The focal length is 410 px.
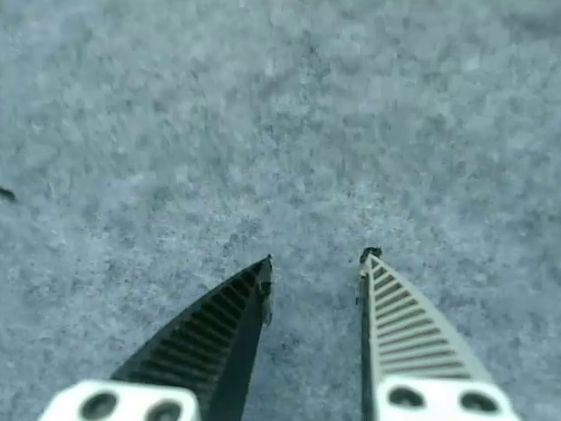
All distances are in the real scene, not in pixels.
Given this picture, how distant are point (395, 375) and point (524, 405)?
0.065 meters

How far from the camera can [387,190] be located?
0.131 meters

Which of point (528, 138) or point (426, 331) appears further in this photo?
point (528, 138)

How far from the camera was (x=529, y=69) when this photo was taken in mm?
129

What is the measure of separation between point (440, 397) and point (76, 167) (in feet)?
0.444

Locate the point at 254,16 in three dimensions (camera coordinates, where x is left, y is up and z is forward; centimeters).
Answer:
(0.9, 6.8, 14.4)

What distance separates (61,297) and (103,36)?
0.096m

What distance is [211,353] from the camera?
94 mm

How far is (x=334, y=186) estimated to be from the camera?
134mm

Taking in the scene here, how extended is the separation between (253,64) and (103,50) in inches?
2.27

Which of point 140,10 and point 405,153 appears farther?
point 140,10

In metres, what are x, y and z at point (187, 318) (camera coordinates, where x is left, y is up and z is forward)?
(0.024, -0.027, 0.103)

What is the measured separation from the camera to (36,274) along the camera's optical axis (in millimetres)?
146

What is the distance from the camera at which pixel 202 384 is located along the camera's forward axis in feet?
0.280

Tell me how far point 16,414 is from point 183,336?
0.305ft

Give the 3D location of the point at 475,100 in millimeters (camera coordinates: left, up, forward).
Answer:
(-62, 35, 130)

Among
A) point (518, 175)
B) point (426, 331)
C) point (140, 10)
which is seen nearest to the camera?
point (426, 331)

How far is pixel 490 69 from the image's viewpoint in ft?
0.427

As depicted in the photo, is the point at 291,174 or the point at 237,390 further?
the point at 291,174

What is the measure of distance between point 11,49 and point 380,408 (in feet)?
0.585

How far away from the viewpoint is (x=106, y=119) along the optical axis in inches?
5.85

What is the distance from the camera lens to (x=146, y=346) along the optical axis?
0.094 m

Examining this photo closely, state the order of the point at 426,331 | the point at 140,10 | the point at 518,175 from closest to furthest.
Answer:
the point at 426,331
the point at 518,175
the point at 140,10
